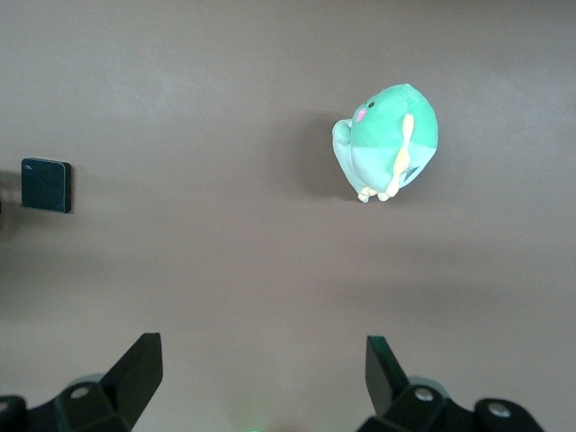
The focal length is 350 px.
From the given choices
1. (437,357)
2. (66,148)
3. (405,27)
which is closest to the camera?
(405,27)

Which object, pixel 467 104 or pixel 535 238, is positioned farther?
pixel 535 238

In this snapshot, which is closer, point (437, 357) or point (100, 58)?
point (100, 58)

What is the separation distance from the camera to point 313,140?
56.7 cm

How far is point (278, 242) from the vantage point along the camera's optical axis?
1.963ft

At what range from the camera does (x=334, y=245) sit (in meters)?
0.60

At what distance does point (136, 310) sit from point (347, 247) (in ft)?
1.30

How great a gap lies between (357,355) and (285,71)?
1.668 feet

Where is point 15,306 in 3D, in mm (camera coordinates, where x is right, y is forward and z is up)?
(-498, 626, -162)

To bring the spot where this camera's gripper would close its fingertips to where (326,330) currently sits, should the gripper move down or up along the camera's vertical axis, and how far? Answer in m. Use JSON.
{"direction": "down", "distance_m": 0.144}

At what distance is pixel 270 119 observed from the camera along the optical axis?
562mm

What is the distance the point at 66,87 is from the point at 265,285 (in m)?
0.46

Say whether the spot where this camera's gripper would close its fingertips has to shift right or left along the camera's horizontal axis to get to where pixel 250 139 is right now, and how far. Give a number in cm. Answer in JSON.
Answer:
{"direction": "left", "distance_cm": 5.4}

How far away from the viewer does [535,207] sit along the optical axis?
1.905ft

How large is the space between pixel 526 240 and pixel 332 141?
37.3cm

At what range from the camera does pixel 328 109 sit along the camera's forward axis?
55.8cm

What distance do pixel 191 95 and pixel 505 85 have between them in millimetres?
500

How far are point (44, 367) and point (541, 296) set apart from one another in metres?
0.92

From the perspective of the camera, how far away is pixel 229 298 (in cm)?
61.8

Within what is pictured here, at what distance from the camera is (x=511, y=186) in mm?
575

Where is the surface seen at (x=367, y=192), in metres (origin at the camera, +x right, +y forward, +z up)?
(0.116, 0.524, 0.038)

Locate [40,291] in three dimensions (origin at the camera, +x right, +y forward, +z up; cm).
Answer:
(-45.0, 62.0, -13.3)

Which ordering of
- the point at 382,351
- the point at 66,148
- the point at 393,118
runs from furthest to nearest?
the point at 66,148, the point at 393,118, the point at 382,351

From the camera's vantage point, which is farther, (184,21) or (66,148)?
(66,148)

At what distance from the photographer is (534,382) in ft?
2.10

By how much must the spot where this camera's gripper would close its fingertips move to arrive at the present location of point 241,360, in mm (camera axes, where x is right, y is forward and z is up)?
(-79, 476, -204)

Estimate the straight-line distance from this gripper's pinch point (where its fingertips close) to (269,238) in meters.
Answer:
0.43
